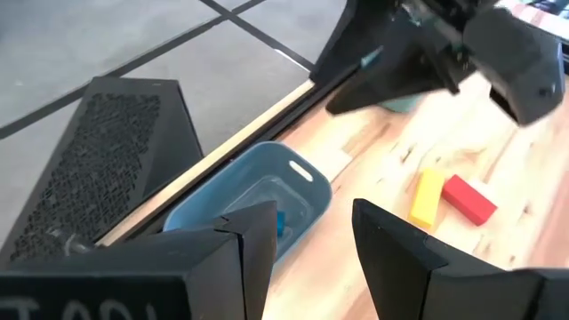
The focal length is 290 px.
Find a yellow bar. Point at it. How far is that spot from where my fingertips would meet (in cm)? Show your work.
Where the fingertips would meet: at (314, 213), depth ≈ 11.0 cm
Yellow bar: at (429, 187), depth ≈ 35.4 cm
Forward = object depth - fingertip depth = 35.4 - 11.0 = 24.4 cm
Right of the fingertips ≈ 16.6 cm
Down from the fingertips ≈ 1.1 cm
Distance = √(forward² + right² + down²) = √(24.4² + 16.6² + 1.1²) = 29.5 cm
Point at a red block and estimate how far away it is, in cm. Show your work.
Pixel: (460, 195)
Edges: (459, 210), (475, 190)
Span in pixels = √((475 - 459)² + (210 - 190)²) = 26 px
Real span ≈ 3.3 cm
Depth = focal length · real span / span in pixels = 290 · 3.3 / 26 = 36.8 cm
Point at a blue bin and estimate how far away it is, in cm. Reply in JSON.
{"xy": [269, 174], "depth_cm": 35.5}
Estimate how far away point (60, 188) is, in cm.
62.2
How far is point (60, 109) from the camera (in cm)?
148.6
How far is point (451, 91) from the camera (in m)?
0.18
